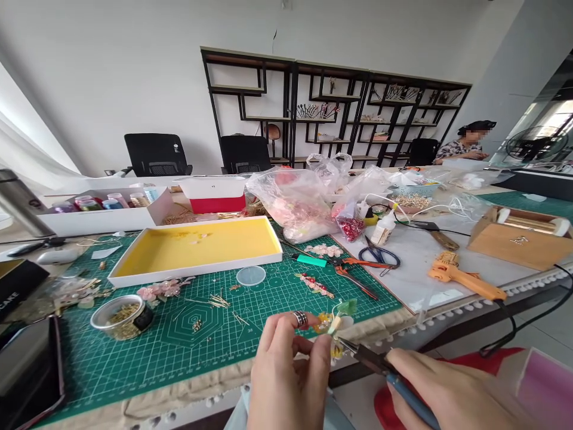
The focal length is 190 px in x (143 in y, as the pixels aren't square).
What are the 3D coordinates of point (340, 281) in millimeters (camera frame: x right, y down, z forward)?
(111, 178, 378)

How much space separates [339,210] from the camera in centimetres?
49.6

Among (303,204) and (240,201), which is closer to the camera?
(303,204)

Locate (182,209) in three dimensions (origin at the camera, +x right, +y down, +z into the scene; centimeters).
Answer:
(-38.7, -2.8, 70.8)

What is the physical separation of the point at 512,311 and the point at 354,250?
1.306 m

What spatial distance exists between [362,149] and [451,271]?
2947mm

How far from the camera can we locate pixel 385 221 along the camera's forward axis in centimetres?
45.4

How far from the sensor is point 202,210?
654 mm

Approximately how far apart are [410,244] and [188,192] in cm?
64.2

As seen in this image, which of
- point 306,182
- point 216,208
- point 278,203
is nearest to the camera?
point 278,203

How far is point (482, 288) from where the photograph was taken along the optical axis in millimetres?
338

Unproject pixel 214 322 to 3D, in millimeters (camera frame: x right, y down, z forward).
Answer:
(-114, 227, 300)

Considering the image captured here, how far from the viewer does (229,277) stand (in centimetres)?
39.1

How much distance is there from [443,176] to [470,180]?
24.3cm

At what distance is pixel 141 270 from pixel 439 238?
74.4cm

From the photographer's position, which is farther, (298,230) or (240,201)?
(240,201)

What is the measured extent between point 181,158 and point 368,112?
2.318m

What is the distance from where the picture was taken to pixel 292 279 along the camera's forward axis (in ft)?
1.255

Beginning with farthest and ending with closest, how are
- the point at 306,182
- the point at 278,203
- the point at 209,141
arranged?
the point at 209,141, the point at 306,182, the point at 278,203

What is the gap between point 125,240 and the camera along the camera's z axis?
1.710 ft

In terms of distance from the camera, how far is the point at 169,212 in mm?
680

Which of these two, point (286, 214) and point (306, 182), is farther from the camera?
point (306, 182)

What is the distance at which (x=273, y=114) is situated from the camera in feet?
6.749
